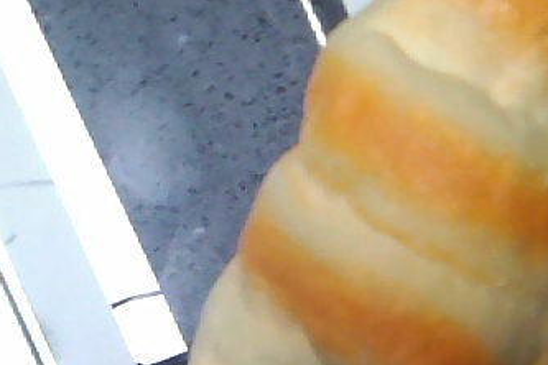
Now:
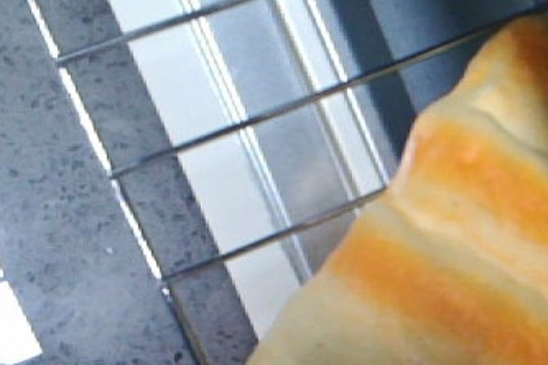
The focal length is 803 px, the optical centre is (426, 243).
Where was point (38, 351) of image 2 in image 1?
hidden
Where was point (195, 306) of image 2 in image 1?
hidden
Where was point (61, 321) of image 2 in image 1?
hidden
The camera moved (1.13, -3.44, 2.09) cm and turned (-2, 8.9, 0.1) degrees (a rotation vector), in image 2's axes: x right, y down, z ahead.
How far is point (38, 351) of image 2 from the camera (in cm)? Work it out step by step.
Same point in image 1: hidden, so can't triangulate
Depth ≈ 21.6 cm
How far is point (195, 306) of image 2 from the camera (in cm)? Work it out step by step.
Same point in image 1: hidden, so can't triangulate
Depth ≈ 23.0 cm
